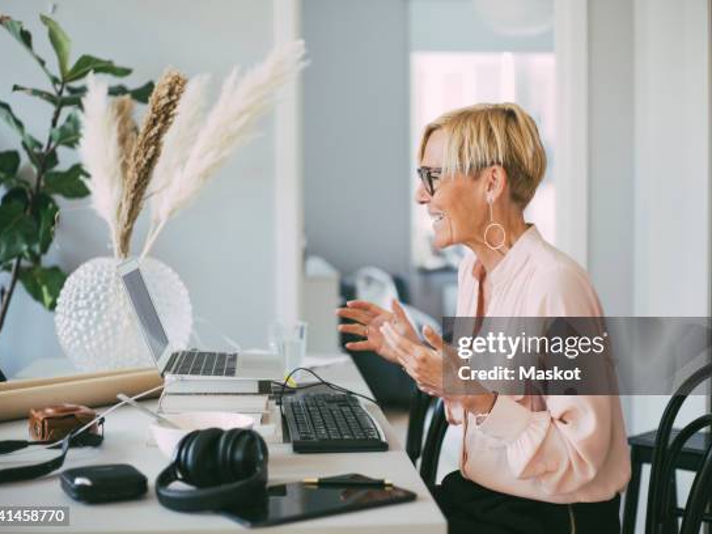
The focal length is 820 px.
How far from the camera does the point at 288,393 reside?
1871mm

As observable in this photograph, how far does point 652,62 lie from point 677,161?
40 centimetres

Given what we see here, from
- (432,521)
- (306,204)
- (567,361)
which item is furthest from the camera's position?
(306,204)

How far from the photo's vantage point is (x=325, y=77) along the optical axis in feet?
20.1

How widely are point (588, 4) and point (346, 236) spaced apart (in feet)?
11.0

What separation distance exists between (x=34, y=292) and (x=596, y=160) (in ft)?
6.58

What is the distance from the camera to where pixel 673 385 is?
295 cm

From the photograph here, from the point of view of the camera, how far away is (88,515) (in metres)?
1.02

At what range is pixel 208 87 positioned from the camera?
9.00ft

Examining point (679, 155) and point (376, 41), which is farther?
point (376, 41)

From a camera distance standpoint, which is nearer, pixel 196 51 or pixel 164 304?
pixel 164 304

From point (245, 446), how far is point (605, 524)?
2.43 ft

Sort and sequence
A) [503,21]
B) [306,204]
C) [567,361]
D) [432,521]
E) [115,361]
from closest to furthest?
[432,521] < [567,361] < [115,361] < [503,21] < [306,204]

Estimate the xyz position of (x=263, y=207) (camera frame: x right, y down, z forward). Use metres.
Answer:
(-0.31, -0.20, 2.78)

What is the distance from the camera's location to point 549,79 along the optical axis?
7.00 m

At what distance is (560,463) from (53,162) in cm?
188

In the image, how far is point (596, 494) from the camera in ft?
4.52

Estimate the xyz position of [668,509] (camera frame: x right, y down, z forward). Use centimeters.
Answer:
(64, 50, 168)

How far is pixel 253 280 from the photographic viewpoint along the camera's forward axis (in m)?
2.79

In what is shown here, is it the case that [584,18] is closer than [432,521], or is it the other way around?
[432,521]

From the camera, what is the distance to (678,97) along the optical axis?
2.83 metres

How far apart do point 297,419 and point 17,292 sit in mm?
1538

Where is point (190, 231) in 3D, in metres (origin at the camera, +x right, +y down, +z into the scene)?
(-0.55, -0.12, 2.75)
